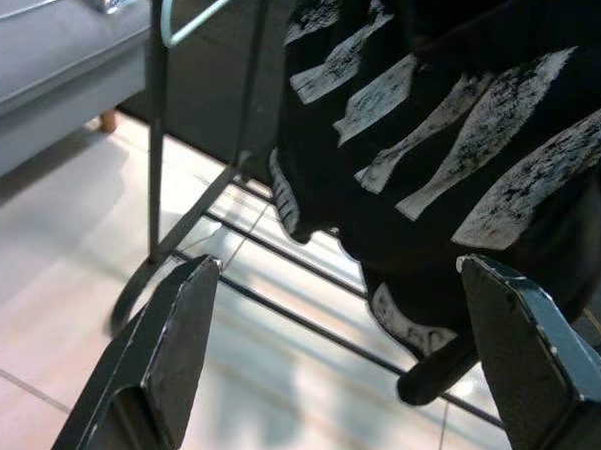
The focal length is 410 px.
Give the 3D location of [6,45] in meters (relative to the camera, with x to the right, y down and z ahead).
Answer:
(-0.425, -0.260, 0.585)

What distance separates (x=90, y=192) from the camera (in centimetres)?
85.8

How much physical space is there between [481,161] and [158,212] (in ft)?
1.704

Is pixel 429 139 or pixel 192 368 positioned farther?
pixel 429 139

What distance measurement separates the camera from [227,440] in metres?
0.651

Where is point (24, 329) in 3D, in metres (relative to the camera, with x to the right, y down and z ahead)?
(-0.457, 0.173, 0.675)

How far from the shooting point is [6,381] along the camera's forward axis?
0.624 meters

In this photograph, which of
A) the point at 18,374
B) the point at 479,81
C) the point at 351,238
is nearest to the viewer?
the point at 479,81

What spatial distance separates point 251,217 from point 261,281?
0.156 meters

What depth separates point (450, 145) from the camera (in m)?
0.314

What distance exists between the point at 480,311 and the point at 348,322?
74.4cm

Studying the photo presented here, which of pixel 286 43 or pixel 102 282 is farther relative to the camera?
pixel 102 282

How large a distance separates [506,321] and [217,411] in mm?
679

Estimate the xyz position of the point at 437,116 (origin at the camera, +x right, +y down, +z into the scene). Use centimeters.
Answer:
(10.9, -8.7, 32.0)

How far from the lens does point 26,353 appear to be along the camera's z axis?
65.4 centimetres

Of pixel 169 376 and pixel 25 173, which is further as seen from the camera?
pixel 25 173

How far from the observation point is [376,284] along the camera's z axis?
48.2 centimetres

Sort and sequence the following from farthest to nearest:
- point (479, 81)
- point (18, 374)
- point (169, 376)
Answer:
1. point (18, 374)
2. point (479, 81)
3. point (169, 376)

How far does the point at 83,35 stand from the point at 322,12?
462 mm

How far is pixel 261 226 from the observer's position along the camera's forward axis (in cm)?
89.7

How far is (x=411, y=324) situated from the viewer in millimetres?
441

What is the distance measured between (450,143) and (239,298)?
57.3cm

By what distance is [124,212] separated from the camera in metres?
0.849
